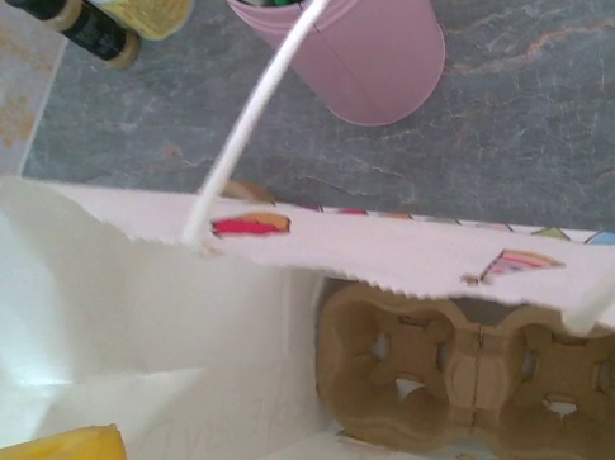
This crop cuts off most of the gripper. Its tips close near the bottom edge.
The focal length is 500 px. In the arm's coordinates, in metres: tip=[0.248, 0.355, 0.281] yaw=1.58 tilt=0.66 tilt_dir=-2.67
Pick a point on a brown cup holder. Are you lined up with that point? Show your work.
Brown cup holder: pixel (496, 371)
Where the gripper would land if it went straight down: (492, 368)
Offset right in the picture ~ 0.002 m
Offset up in the picture ~ -0.002 m
Picture right, in the arm's axes = (cos(yaw), sin(yaw)) = (cos(1.58), sin(1.58)) = (-0.009, 1.000)
Picture up, in the arm's axes = (-sin(yaw), cos(yaw)) = (-1.000, -0.009)
Move = offset right * picture right + offset up * picture up = 0.002 * (-0.009, 1.000) + (-0.002) * (-1.000, -0.009) = (0.002, 0.002) m
Target = tip + move = (0.248, 0.355) + (0.002, 0.002) = (0.250, 0.357) m
Distance to move = sqrt(0.002**2 + 0.002**2) = 0.003 m
Lined up (within 0.02 m)? 0.003 < 0.02, so yes
